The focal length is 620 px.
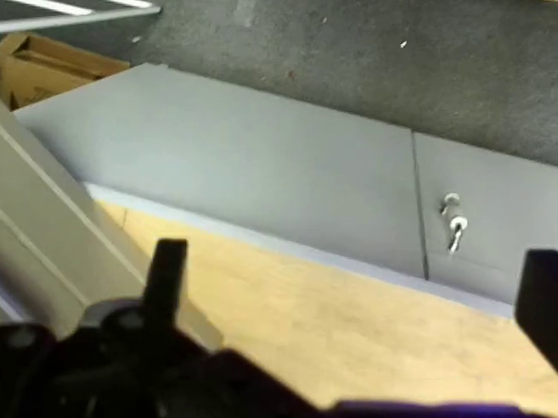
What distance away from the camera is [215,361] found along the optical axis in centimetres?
9.9

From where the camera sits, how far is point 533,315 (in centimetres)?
15.8

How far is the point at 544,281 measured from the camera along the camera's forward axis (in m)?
0.152

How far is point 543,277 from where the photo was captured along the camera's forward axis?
15.2 centimetres

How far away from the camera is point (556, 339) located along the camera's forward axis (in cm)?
14.7

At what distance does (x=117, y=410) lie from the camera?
4.35 inches

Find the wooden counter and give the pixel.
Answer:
[323,313]
